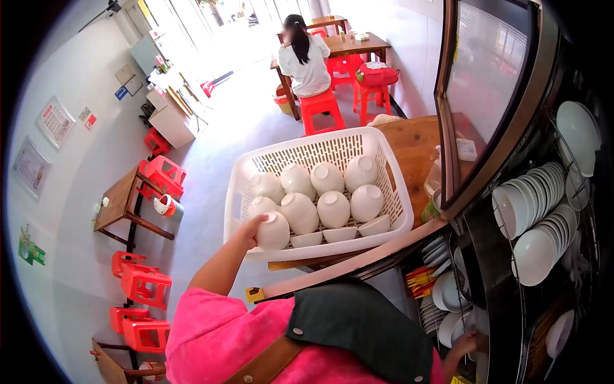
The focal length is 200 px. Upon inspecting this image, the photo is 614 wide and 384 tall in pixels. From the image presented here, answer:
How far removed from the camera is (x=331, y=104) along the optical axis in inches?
62.95

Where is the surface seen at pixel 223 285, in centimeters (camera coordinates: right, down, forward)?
(-19.2, 20.2, 38.0)

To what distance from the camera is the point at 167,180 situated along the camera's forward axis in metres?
1.951

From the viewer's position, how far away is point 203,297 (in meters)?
0.293

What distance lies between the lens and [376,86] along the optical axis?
1449 mm

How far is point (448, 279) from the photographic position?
22.61 inches

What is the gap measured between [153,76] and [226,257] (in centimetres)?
312.5

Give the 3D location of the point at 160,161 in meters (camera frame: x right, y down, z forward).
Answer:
(-1.736, -0.394, 1.794)

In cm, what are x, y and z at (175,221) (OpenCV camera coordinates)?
(-158.7, 30.8, 191.9)

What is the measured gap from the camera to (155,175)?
70.22 inches

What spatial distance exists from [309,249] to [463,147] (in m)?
0.811

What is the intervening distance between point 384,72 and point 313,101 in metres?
0.675

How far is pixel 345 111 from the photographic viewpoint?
2396 millimetres

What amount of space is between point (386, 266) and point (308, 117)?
132.3cm

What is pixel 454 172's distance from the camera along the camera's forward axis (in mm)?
441

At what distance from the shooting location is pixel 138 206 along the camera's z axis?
2.278m

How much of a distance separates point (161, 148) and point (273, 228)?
3.453 m
